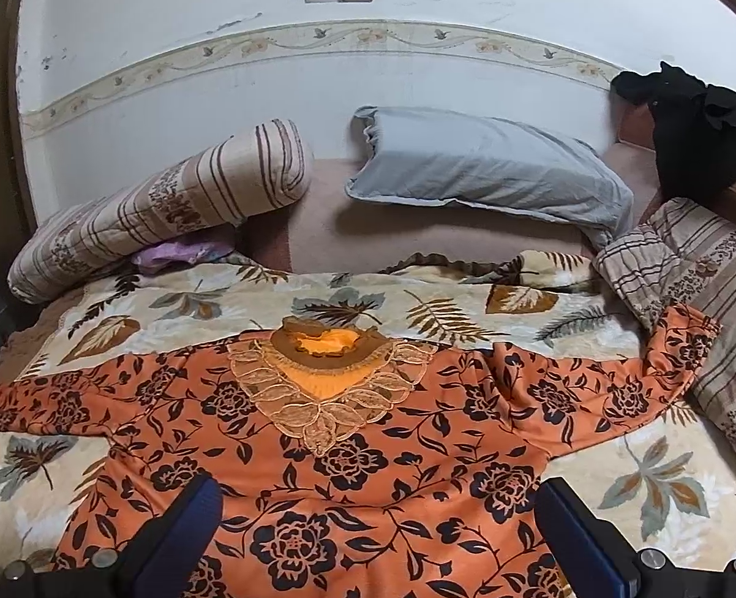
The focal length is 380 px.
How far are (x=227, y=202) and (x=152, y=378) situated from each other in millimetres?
329

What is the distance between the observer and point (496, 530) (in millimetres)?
269

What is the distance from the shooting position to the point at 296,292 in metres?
0.68

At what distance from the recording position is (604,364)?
0.49 metres

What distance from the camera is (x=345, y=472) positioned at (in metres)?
0.34

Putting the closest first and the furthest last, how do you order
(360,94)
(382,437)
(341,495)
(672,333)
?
(341,495) → (382,437) → (672,333) → (360,94)

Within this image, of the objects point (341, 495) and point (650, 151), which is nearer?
point (341, 495)

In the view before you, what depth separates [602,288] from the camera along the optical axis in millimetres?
691

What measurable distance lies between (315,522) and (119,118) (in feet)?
3.90

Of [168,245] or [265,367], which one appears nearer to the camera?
[265,367]

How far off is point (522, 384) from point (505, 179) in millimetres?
403

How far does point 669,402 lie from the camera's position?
1.300ft

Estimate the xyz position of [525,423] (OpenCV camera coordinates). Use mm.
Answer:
(181, 137, 387)

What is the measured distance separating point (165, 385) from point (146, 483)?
17.1 centimetres

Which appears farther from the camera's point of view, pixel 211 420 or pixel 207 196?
pixel 207 196

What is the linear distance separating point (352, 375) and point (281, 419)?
111 millimetres

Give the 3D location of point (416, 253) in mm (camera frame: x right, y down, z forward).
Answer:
(94, -89, 731)

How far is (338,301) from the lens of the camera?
0.65 m

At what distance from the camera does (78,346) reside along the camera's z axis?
53.4 cm

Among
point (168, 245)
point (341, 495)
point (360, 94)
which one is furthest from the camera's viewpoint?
point (360, 94)

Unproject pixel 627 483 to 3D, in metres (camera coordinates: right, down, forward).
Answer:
(0.291, 0.191, 0.308)

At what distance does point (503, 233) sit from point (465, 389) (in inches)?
16.04

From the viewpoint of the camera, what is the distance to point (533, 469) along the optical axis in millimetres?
321
